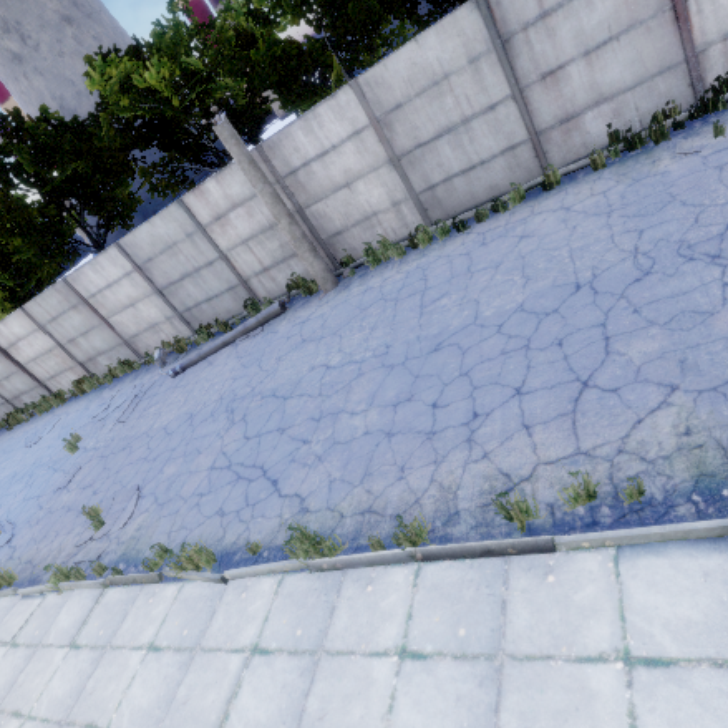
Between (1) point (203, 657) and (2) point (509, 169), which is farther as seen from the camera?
(2) point (509, 169)

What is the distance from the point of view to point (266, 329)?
1450 centimetres

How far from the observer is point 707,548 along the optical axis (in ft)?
13.9

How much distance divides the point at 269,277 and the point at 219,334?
2.53 metres

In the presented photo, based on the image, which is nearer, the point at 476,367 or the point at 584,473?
the point at 584,473

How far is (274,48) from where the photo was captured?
13.6 m

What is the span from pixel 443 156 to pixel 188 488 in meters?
9.00

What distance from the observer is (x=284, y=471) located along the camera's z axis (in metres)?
8.54

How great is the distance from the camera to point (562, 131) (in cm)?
1138

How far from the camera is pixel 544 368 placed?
7060 mm

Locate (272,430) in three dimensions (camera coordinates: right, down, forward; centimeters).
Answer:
(-171, 126, 985)

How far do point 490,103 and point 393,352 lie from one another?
5.85m

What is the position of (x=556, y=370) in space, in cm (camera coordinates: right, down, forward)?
(248, 10, 691)

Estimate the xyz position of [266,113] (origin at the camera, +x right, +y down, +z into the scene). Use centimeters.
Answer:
(-365, -926, 2015)

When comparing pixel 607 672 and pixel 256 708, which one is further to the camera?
pixel 256 708

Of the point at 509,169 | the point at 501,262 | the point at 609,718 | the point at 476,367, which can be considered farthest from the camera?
the point at 509,169

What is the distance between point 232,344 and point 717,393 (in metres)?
12.2

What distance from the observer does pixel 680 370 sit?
5.84 metres

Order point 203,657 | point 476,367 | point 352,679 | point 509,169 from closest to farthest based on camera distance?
point 352,679, point 203,657, point 476,367, point 509,169

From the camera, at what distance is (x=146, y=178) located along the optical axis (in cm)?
1977

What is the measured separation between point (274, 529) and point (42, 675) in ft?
14.3

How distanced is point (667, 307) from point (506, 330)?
2195 mm

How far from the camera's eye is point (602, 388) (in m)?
6.24
